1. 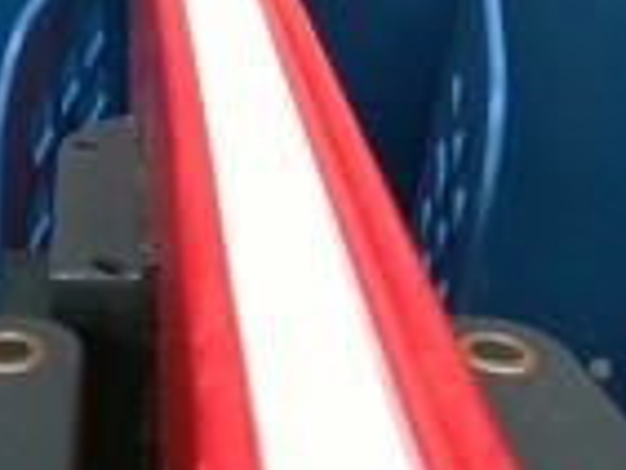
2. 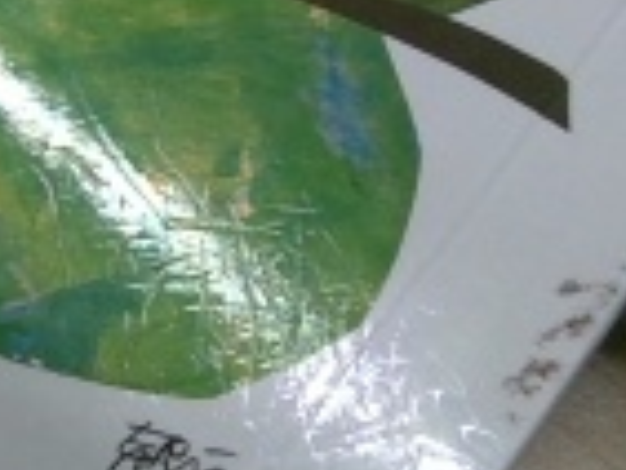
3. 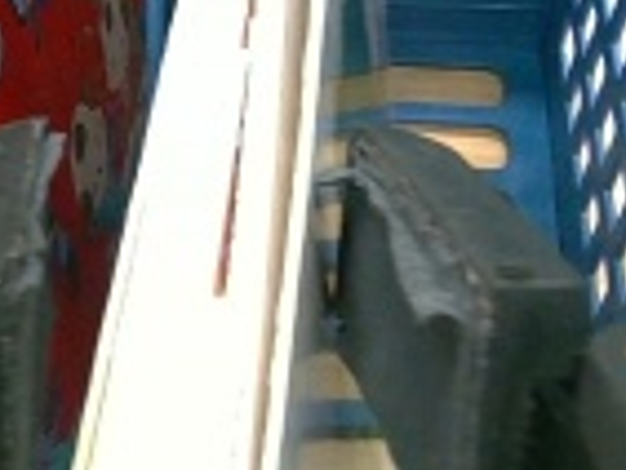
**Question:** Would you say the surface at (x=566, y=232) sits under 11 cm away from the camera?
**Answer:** No

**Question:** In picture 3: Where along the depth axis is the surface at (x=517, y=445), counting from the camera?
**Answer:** 7.8 cm

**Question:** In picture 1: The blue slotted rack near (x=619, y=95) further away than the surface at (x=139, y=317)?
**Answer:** Yes

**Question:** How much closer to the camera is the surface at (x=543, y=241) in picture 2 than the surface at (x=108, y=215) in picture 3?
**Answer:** 12.9 cm

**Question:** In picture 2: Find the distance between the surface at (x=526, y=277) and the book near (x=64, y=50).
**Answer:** 4.6 cm

